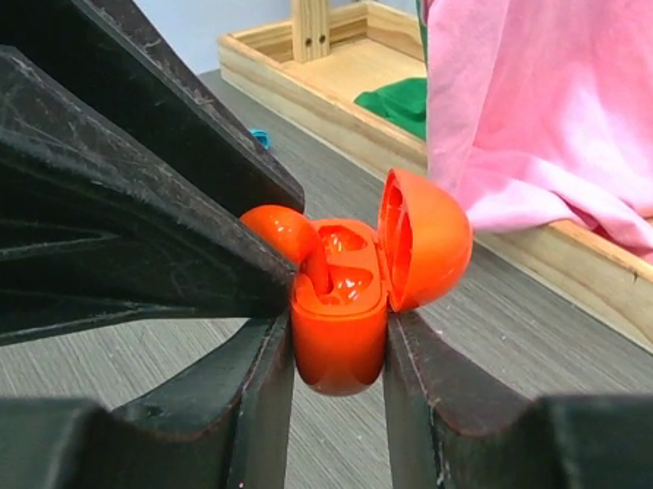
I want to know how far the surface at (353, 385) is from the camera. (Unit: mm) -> The camera is 122 millimeters from the surface at (353, 385).
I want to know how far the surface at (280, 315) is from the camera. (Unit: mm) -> The camera is 124 millimeters from the surface at (280, 315).
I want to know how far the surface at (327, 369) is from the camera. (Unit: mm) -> The camera is 118 millimeters from the surface at (327, 369).
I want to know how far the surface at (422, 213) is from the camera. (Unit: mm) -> The camera is 116 millimeters from the surface at (422, 213).
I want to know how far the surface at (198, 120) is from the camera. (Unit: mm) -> The camera is 107 millimeters from the surface at (198, 120).
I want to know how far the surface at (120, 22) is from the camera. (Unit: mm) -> The camera is 97 millimeters from the surface at (120, 22).
